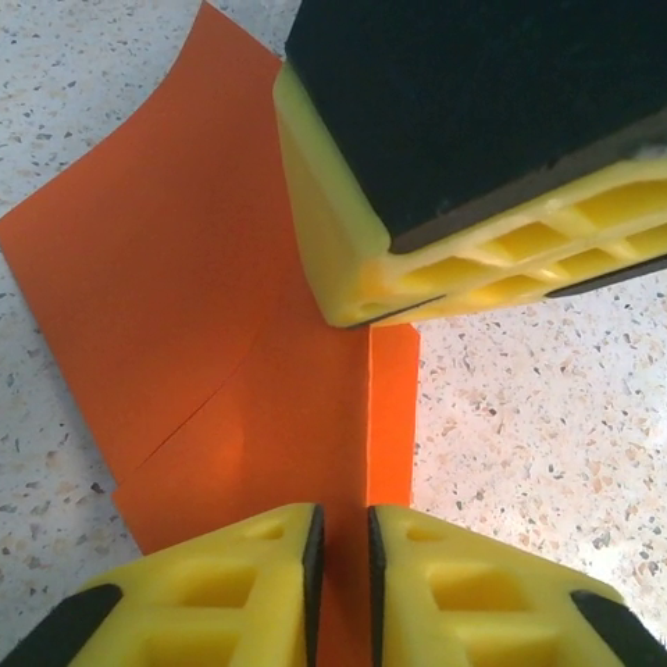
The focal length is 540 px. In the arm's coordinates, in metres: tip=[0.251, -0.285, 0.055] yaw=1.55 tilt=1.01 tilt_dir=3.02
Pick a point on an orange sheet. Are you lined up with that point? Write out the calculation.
Orange sheet: pixel (231, 409)
Spot straight below the gripper: (340, 536)
Offset right in the image ≈ -0.024 m
Offset up in the image ≈ 0.030 m
Image right, in the arm's axes = (cos(yaw), sin(yaw)) = (cos(1.55), sin(1.55)) = (0.021, 1.000)
Image up, in the arm's axes = (-sin(yaw), cos(yaw)) = (-1.000, 0.021)
Move = offset right * image right + offset up * image up = -0.024 * (0.021, 1.000) + 0.030 * (-1.000, 0.021) = (-0.031, -0.023) m
New position = tip + move = (0.251, -0.285) + (-0.031, -0.023) = (0.220, -0.308) m
Length of the move = sqrt((-0.031)^2 + (-0.023)^2) = 0.039 m
Lined up (within 0.02 m)? 0.039 >= 0.02, so no
